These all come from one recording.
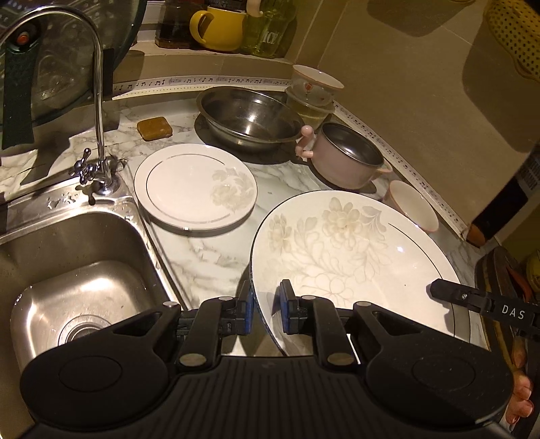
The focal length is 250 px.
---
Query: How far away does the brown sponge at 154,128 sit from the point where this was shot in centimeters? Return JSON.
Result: {"value_cm": 35.1}
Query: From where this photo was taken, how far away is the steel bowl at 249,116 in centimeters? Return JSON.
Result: {"value_cm": 45.6}
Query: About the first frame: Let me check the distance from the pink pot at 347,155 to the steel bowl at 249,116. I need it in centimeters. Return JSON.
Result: {"value_cm": 21.2}
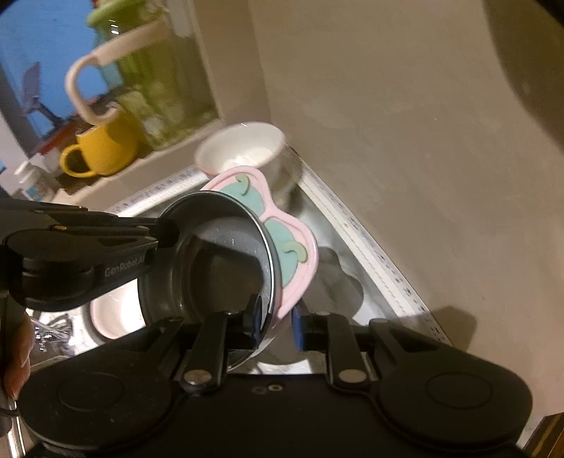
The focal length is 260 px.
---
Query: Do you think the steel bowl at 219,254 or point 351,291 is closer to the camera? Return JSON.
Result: {"value": "steel bowl at 219,254"}
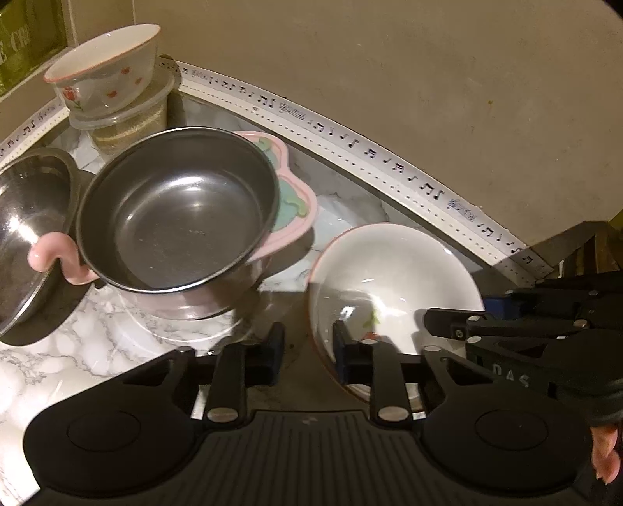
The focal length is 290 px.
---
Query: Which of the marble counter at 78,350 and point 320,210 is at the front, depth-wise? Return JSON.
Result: {"value": "marble counter at 78,350"}
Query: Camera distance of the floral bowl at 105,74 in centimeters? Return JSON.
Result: {"value_cm": 14.5}
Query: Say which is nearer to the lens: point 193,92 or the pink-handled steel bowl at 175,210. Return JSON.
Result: {"value": "pink-handled steel bowl at 175,210"}
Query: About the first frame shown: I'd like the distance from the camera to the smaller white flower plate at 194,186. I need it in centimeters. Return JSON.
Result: {"value_cm": 31.1}
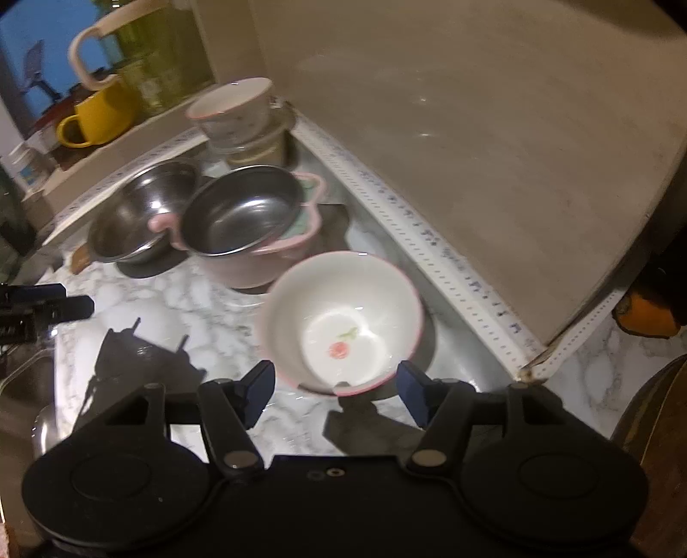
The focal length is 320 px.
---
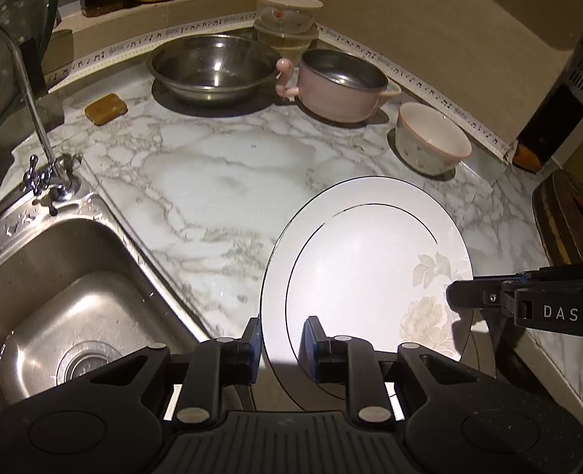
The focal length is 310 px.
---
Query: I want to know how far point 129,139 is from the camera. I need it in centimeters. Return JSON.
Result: {"value_cm": 32.3}
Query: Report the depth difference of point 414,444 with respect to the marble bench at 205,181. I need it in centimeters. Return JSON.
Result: {"value_cm": -26.1}
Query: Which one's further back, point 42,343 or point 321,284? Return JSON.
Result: {"value": "point 42,343"}
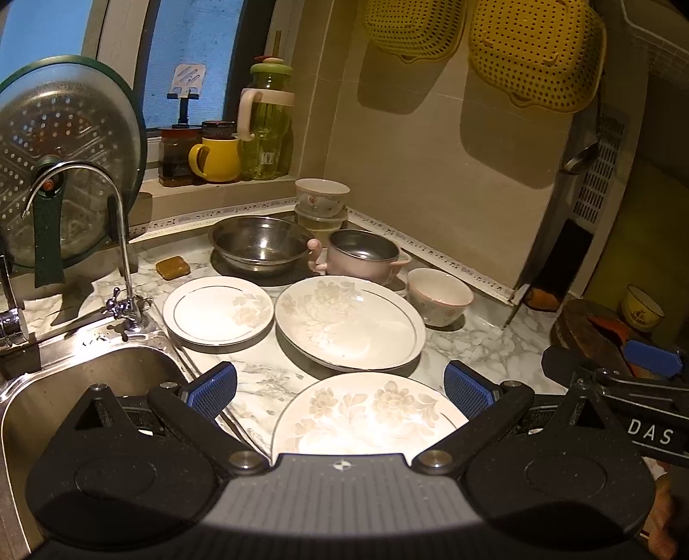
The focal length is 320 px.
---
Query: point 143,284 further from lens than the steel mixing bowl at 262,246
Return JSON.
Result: {"value": false}
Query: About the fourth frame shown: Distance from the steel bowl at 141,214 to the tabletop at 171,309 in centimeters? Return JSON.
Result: {"value_cm": 19.4}
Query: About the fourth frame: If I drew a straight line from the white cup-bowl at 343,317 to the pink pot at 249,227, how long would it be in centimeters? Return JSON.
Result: {"value_cm": 13.6}
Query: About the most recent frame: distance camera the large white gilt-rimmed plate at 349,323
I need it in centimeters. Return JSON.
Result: {"value_cm": 46.4}
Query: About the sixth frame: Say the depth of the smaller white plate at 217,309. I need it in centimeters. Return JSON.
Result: {"value_cm": 43.1}
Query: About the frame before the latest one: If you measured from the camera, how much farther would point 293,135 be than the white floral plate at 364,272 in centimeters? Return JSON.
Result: {"value_cm": 20.0}
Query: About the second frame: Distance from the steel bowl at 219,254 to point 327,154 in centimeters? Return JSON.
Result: {"value_cm": 17.0}
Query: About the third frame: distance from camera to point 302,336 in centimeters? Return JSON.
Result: {"value_cm": 19.2}
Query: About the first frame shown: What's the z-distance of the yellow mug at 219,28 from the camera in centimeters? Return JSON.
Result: {"value_cm": 33.5}
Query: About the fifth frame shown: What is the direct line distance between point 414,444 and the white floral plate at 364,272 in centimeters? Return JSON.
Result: {"value_cm": 13.3}
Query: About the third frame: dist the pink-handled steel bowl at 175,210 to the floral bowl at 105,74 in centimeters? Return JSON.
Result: {"value_cm": 12.7}
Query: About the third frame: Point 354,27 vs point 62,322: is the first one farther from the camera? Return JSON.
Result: {"value": false}
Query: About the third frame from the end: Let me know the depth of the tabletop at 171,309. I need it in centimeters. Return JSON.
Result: {"value_cm": 31.5}
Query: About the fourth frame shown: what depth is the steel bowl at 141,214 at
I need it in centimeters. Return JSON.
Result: {"value_cm": 40.3}
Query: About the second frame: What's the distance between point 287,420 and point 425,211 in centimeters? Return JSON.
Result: {"value_cm": 16.9}
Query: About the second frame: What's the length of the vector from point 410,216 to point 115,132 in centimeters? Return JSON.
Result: {"value_cm": 37.1}
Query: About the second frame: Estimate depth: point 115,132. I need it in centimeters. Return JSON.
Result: {"value_cm": 29.5}
